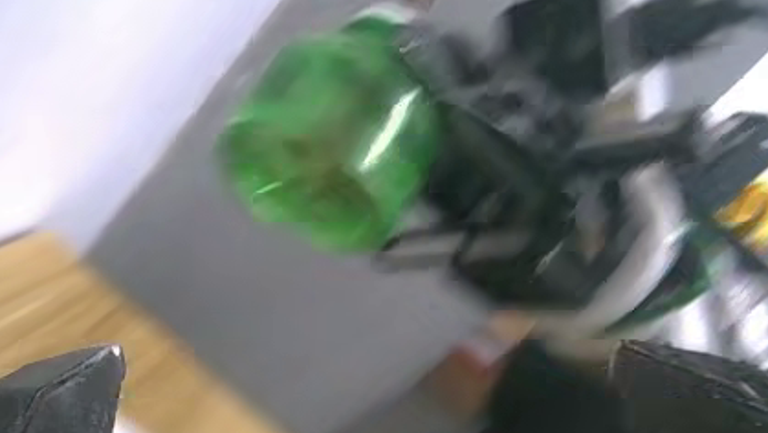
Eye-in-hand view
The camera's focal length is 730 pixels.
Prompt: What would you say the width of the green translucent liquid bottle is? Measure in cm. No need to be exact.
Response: ~5 centimetres

